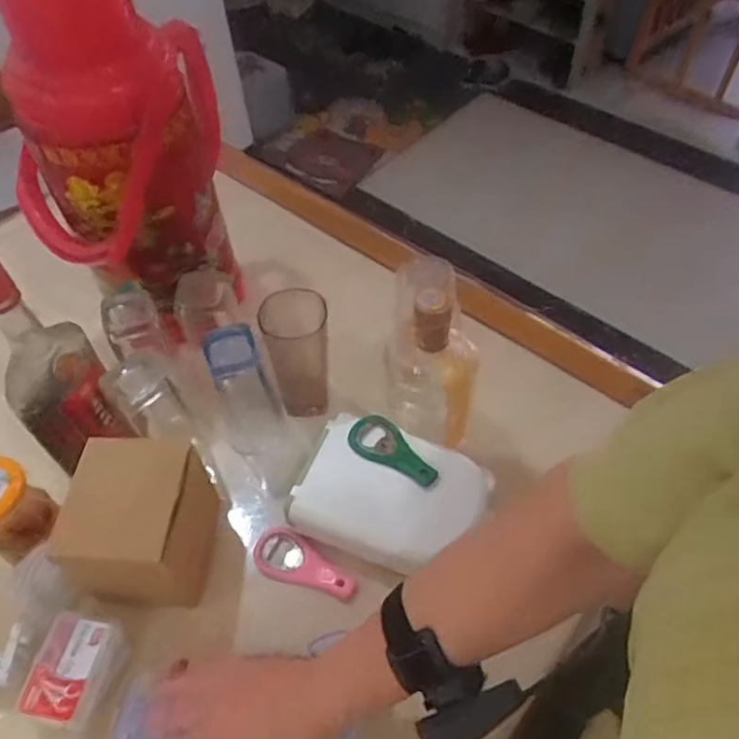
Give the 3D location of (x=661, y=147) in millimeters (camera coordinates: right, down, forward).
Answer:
(1115, -848, 2385)

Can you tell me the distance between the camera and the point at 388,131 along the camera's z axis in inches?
93.02

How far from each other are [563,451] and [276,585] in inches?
12.39

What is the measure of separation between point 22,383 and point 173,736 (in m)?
0.308

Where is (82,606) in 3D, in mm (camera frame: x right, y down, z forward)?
(-248, 205, 539)

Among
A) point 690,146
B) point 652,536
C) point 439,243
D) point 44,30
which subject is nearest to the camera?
point 652,536

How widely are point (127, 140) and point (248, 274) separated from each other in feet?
0.847

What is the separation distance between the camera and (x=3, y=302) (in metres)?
0.477

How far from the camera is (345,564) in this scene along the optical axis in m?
0.568

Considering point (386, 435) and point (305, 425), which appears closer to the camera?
point (386, 435)

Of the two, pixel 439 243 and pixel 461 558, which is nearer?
pixel 461 558

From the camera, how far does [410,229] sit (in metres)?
2.031

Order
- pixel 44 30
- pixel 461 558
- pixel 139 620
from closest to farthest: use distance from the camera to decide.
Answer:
pixel 461 558 < pixel 44 30 < pixel 139 620

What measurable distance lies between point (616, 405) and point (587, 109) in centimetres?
205.9

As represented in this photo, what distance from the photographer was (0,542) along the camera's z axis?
1.711ft

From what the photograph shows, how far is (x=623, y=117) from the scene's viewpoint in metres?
2.379

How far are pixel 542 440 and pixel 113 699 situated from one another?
1.503 ft

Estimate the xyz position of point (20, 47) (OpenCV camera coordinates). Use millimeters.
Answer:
(-277, -256, 495)

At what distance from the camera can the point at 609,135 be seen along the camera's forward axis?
2.415 meters

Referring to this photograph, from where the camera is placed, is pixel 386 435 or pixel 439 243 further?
pixel 439 243

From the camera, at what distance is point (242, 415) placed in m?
0.674

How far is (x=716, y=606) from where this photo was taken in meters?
0.235

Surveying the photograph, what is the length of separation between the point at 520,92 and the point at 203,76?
6.838 ft
